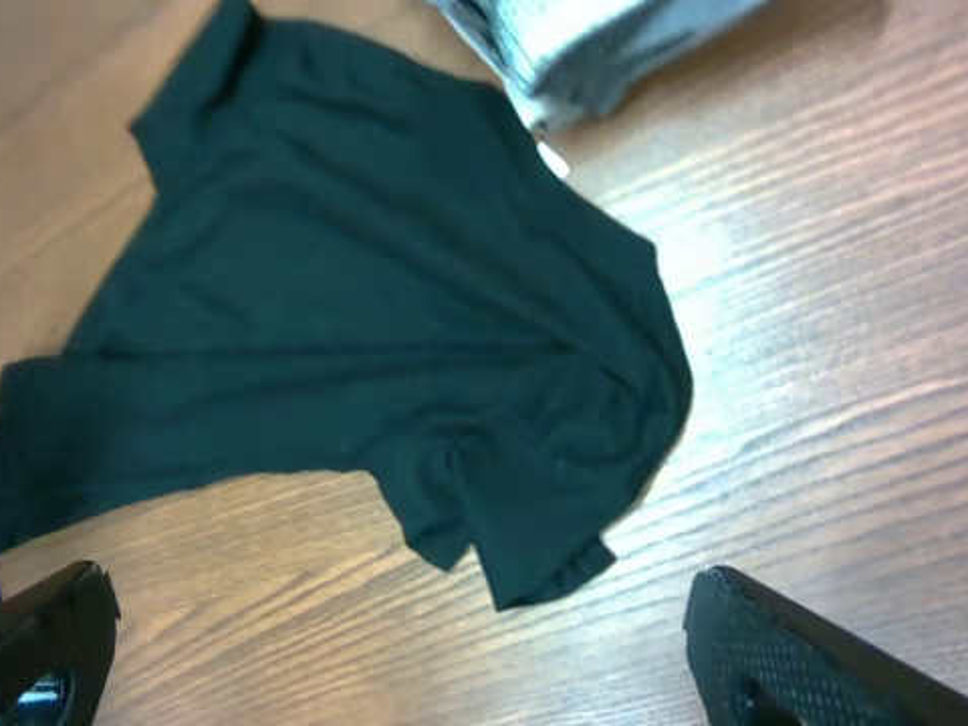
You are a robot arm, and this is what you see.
left or right the grey garment at (569,49) = right
gripper-frame vertical shift to the grey garment at (569,49) = 8 cm up
the grey garment at (569,49) observed depth = 33 cm
